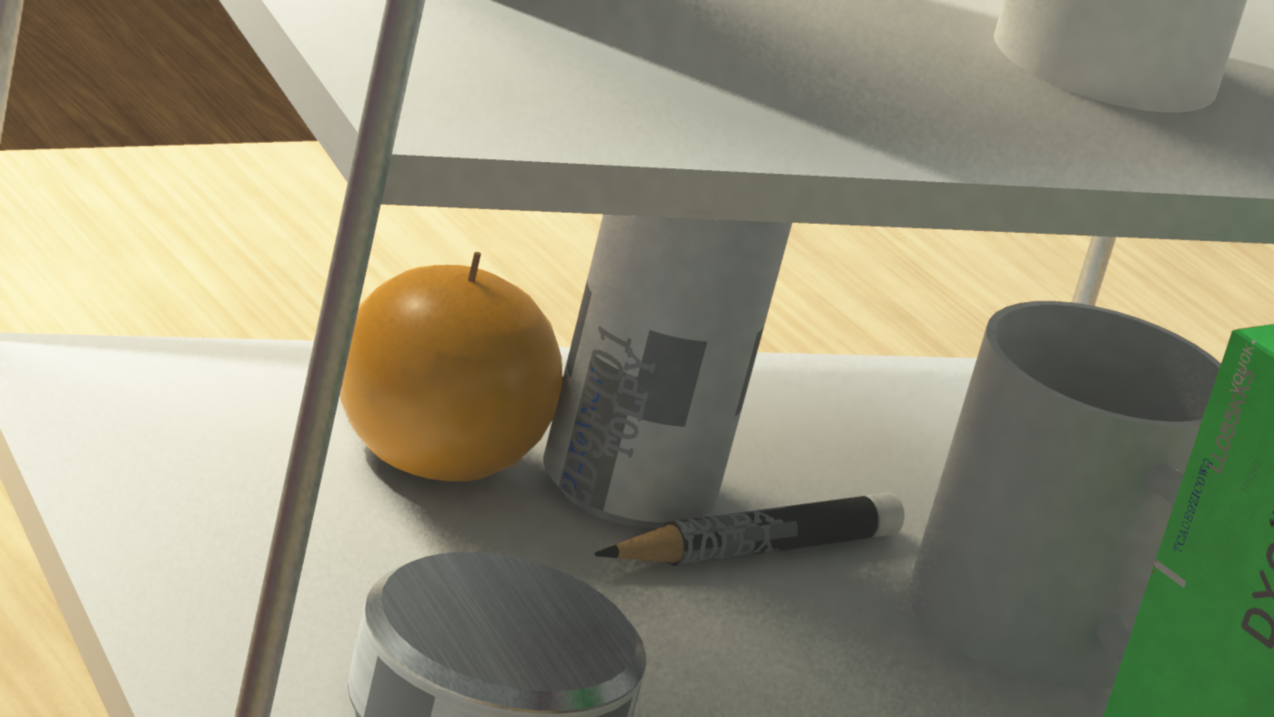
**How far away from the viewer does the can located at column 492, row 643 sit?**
That's 41.1 inches.

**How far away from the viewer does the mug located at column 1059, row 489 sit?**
That's 45.0 inches.

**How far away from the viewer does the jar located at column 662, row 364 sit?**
That's 46.1 inches.

